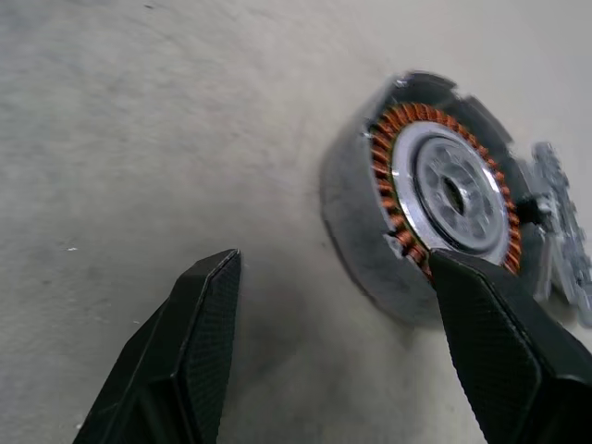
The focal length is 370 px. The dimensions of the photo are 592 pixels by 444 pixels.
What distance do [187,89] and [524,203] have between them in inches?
5.32

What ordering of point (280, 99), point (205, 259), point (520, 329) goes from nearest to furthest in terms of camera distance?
point (520, 329) < point (205, 259) < point (280, 99)

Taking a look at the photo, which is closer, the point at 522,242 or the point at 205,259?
the point at 205,259

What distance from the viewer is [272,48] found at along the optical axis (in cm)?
13.6

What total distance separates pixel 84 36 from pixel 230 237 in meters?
0.07

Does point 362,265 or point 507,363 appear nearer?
point 507,363

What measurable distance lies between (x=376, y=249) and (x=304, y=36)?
9.5cm

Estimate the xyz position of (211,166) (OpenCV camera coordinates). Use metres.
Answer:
(-0.023, -0.016, 0.107)

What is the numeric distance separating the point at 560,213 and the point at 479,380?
11.5 centimetres

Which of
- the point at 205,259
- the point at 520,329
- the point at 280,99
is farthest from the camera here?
the point at 280,99

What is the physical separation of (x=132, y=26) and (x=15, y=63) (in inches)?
1.35

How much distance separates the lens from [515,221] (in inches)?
5.38

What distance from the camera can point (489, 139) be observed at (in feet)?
0.49

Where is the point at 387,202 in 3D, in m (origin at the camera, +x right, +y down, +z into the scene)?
(0.028, -0.006, 0.106)

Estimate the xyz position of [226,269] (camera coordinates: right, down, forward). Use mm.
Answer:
(-15, 11, 85)

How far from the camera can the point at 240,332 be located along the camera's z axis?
0.09m

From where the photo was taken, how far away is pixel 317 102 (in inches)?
5.46

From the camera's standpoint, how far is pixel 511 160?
150mm

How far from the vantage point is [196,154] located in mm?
106

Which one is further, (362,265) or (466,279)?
(362,265)

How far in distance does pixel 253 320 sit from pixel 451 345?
49 mm

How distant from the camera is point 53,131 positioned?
0.294 feet

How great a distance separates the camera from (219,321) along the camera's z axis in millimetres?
77
